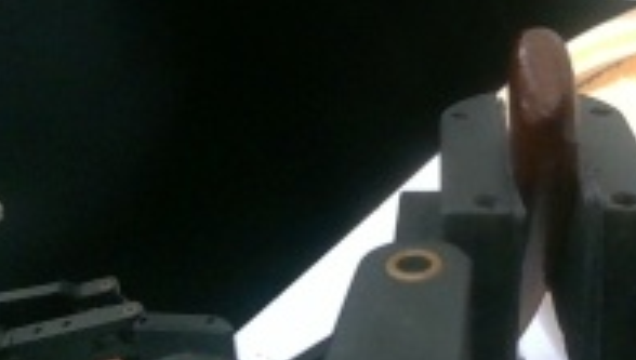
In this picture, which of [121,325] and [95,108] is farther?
[95,108]

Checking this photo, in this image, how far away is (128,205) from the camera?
3.908 feet

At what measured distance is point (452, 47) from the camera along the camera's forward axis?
150.3 centimetres

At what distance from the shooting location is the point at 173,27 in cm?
121.2

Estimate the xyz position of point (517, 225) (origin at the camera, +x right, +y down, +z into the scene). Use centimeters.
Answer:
(2.2, 0.5, 7.7)

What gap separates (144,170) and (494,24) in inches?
31.85

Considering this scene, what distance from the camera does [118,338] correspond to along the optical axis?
0.298m

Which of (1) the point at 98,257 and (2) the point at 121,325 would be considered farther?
(1) the point at 98,257

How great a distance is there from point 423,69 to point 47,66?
708mm

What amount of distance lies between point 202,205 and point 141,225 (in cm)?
10.2

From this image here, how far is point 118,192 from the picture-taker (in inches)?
46.55

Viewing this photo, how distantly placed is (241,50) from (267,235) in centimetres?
33.0

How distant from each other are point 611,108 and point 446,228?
4.4 cm

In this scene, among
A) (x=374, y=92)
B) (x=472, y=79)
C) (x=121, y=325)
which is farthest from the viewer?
(x=472, y=79)

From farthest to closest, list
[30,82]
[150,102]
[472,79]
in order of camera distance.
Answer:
1. [472,79]
2. [150,102]
3. [30,82]

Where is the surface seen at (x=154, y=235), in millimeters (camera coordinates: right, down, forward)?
(-252, 84, 1215)

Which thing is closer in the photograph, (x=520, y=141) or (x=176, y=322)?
(x=520, y=141)

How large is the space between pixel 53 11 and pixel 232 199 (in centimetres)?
40.5

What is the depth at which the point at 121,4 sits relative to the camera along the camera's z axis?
1170 mm

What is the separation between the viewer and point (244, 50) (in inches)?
50.23

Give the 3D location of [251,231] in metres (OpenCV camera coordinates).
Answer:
(-0.108, 0.088, 1.299)

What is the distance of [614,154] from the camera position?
0.280 ft

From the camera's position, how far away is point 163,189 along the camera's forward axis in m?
1.218
